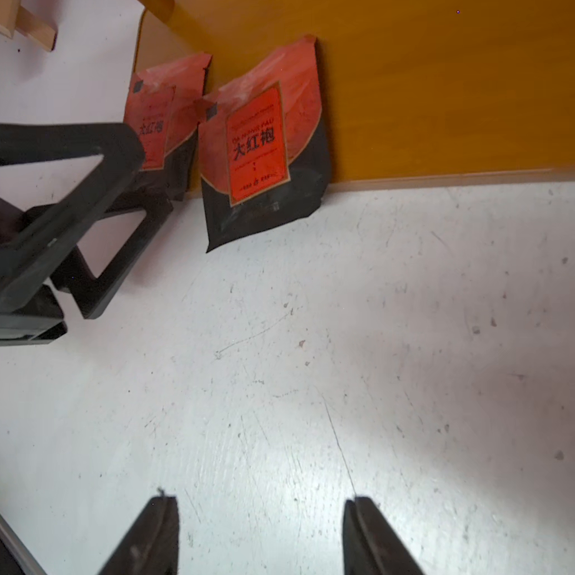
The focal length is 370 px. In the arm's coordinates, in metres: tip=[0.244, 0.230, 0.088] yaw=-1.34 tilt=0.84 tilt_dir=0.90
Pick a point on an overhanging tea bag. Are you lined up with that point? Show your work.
Overhanging tea bag: at (260, 147)
Going straight down, the gripper lands at: (374, 461)
Error right in the picture ≈ -0.050 m
Error up in the picture ≈ 0.144 m
Picture right, in the arm's axes = (cos(yaw), sin(yaw)) = (cos(-1.34), sin(-1.34)) = (0.229, -0.973)
Picture up, in the arm's axes = (-sin(yaw), cos(yaw)) = (0.973, 0.229)
Move = error right · picture right + error up · picture up = -0.050 · (0.229, -0.973) + 0.144 · (0.973, 0.229) = (0.129, 0.082) m
New position = tip + move = (0.244, 0.230) + (0.129, 0.082) = (0.373, 0.312) m
Length of the move = √(0.129² + 0.082²) = 0.153 m
Lined up (within 0.02 m)? 0.153 ≥ 0.02, so no
